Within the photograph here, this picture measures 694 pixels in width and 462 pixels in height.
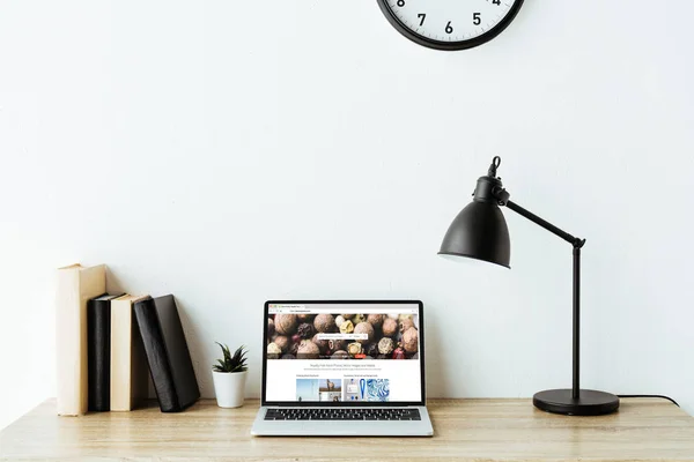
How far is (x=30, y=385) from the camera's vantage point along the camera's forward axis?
1.75 meters

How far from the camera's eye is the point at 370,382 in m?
1.62

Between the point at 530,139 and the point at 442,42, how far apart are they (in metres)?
0.28

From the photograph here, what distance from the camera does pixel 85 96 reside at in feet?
5.66

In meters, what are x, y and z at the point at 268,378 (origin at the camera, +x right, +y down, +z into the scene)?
(-0.16, 0.30, 1.63)

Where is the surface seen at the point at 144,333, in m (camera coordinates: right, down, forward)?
(-0.41, 0.20, 1.59)

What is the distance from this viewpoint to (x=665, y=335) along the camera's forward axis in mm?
1734

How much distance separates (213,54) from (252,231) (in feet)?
1.29

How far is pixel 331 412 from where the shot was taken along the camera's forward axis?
1.54 metres

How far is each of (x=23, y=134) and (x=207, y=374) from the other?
0.66 m

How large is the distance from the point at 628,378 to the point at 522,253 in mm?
360

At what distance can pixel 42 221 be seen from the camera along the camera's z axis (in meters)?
1.74

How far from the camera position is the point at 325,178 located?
68.0 inches

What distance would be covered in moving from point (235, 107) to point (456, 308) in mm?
651

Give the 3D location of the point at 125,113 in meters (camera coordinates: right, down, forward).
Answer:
(-0.48, -0.26, 1.72)

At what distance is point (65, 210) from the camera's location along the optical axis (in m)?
1.74

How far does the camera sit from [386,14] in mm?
1680

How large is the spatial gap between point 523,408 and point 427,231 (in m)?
0.42
